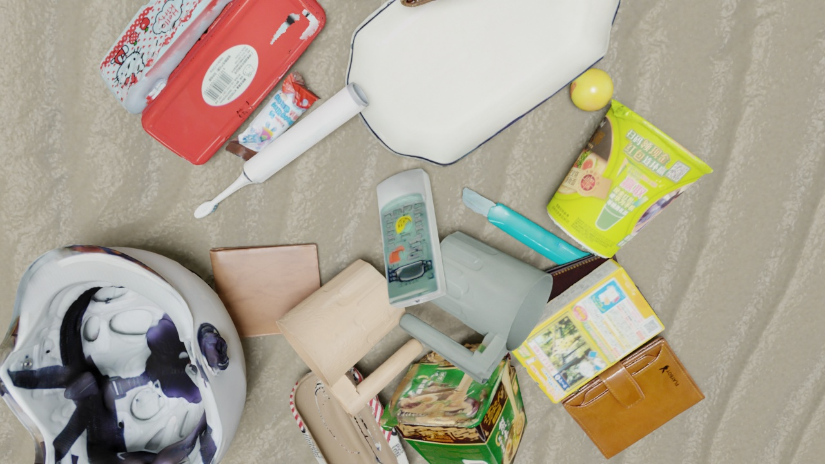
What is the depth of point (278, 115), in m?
0.572
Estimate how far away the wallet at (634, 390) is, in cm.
65.0
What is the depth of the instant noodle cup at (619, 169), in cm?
56.4
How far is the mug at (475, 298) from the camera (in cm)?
57.2
